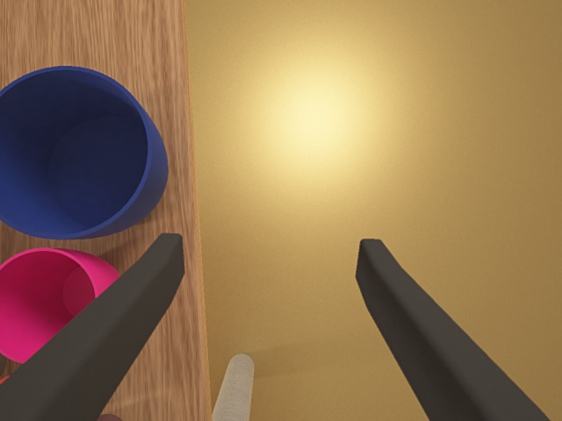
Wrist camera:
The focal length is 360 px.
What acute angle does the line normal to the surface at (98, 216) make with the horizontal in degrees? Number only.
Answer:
90
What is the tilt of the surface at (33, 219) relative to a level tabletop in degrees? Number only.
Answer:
86
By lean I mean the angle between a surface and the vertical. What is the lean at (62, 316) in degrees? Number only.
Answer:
19
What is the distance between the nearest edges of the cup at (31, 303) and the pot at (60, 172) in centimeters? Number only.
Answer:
0.7
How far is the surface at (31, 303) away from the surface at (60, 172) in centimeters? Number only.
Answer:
13.0
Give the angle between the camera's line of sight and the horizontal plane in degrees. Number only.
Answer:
84
